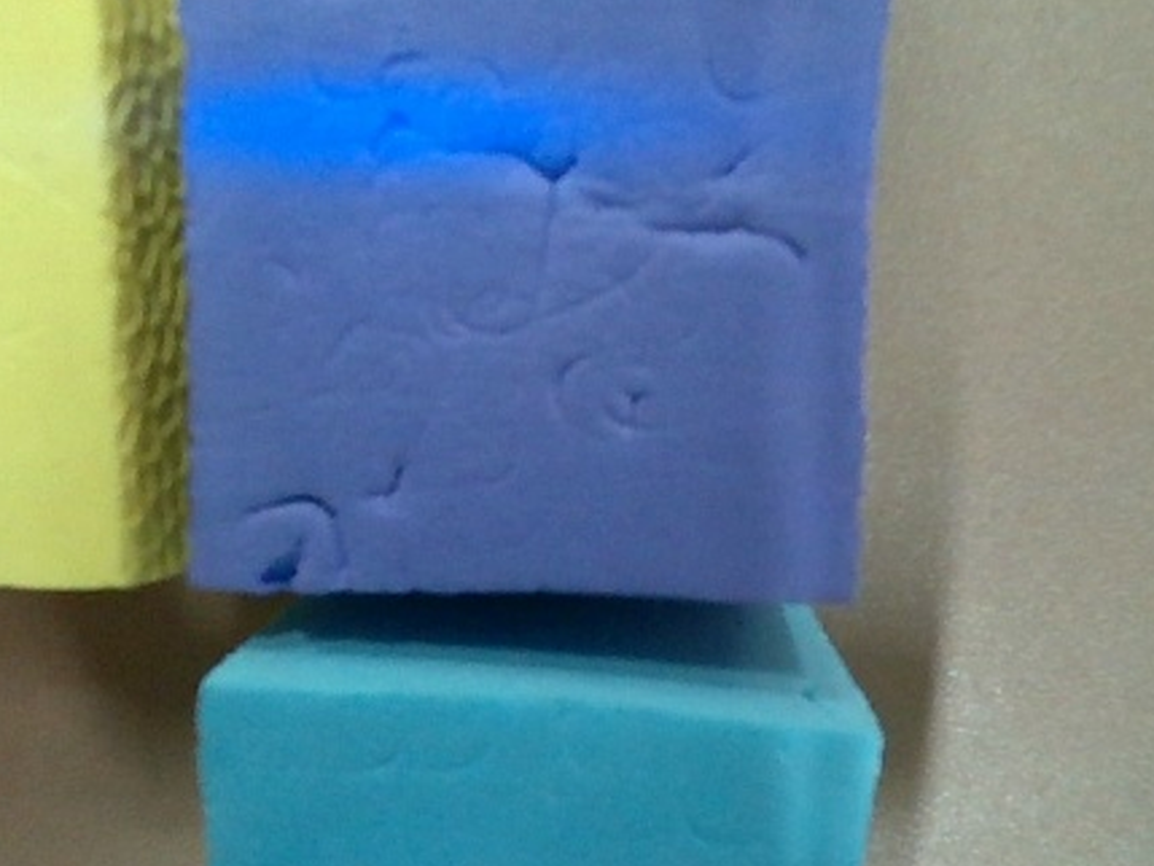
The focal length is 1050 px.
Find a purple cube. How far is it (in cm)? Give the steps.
Position in the image: (533, 181)
Endpoints: (189, 249), (864, 262)
Apparent span = sqrt((864 - 189)^2 + (262 - 249)^2) = 675 px
Actual span ≈ 5.8 cm
Depth = focal length * actual span / apparent span = 1050 * 5.8 / 675 = 9.0 cm
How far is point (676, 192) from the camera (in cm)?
8.7
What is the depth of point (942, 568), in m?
0.152
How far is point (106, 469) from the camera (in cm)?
9.7
